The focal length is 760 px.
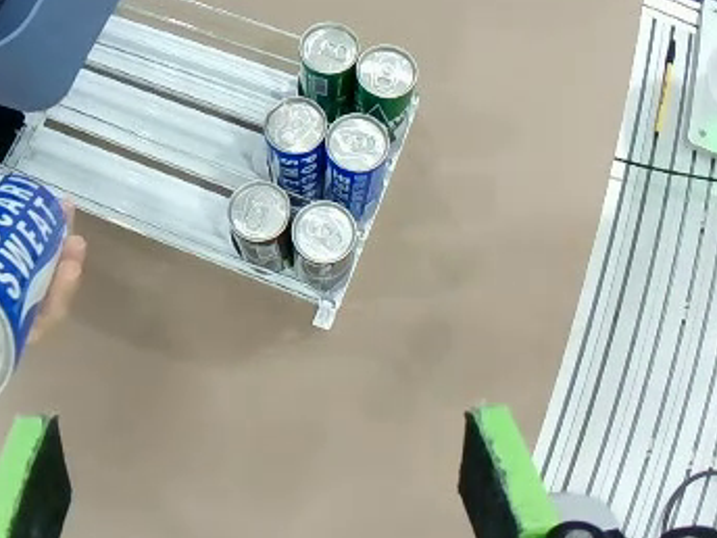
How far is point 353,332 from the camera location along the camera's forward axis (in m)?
0.70

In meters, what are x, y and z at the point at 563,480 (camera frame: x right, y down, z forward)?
(0.233, 0.239, 0.804)

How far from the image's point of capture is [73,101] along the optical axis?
28.90 inches

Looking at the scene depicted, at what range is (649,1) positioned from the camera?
0.98 meters

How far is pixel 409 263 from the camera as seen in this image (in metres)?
0.72

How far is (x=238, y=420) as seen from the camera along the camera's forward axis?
0.68 meters

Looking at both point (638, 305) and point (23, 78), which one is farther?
point (638, 305)

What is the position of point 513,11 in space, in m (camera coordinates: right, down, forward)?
(0.180, -0.284, 0.800)

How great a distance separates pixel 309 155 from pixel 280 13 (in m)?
0.26

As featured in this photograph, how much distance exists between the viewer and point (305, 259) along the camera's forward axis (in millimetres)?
596

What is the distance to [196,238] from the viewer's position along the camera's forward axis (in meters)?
0.71

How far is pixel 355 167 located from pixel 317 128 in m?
0.04

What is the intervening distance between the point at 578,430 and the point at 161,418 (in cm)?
45.7

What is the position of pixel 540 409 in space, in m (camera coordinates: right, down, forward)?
(0.173, 0.134, 0.691)

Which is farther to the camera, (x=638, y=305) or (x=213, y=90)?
(x=638, y=305)

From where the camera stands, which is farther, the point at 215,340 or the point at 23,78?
the point at 215,340

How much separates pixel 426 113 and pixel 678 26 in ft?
1.59

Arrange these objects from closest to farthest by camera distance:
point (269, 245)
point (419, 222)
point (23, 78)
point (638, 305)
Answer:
point (23, 78) < point (269, 245) < point (419, 222) < point (638, 305)

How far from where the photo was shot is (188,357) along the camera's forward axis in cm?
68.6

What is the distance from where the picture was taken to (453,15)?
2.603 feet

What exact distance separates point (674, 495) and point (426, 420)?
358mm

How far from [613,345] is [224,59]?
0.55 m

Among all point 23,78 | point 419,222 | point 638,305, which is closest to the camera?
point 23,78
